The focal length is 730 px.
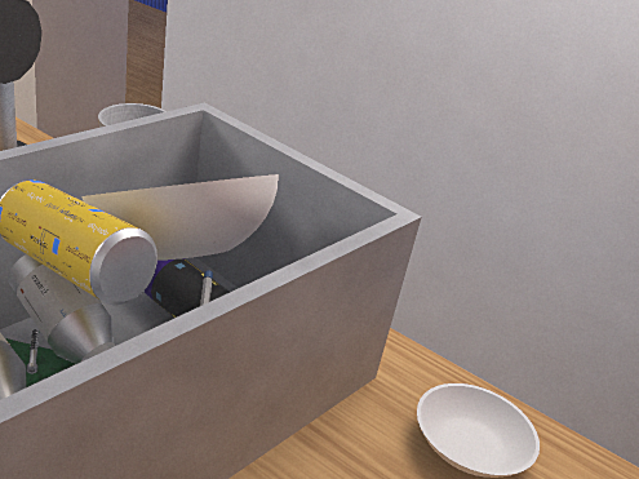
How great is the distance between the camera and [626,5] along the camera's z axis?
0.853 metres

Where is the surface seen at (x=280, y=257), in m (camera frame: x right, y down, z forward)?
(-0.037, 0.017, 0.684)

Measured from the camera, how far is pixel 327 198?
2.040ft

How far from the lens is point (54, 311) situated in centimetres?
51.9

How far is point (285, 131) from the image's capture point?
1.193m

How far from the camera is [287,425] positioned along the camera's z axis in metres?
0.574

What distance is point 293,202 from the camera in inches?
25.58

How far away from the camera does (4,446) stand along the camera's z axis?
341mm

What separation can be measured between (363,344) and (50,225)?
0.902ft

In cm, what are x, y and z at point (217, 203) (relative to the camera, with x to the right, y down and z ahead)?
(-7.1, -2.5, 49.9)

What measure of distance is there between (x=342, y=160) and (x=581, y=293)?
0.391m

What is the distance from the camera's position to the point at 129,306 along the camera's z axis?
26.92 inches

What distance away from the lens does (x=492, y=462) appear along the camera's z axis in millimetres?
602

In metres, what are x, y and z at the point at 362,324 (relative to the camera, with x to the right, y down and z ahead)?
(0.033, 0.068, 0.592)
